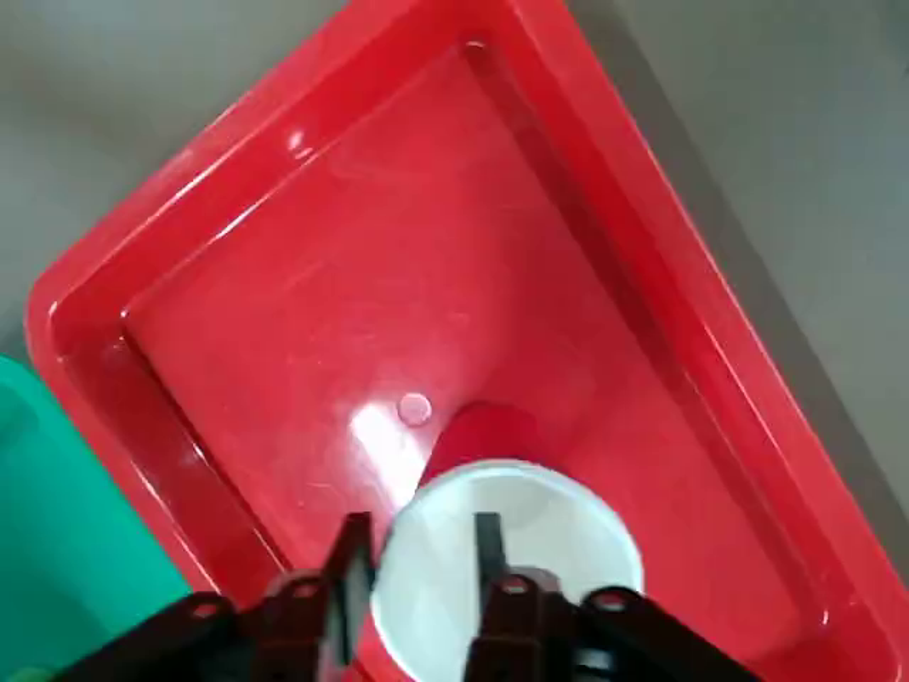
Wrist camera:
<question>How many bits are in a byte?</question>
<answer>Eight bits</answer>
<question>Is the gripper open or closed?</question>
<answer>Open</answer>
<question>Looking at the image, does the red tray at pixel (354, 283) sit to the right of the end effector? Yes or no?</question>
<answer>No.</answer>
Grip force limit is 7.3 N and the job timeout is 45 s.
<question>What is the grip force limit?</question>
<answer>7.3 N</answer>
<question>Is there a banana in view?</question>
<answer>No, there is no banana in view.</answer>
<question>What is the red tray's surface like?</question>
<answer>Smooth and shiny</answer>
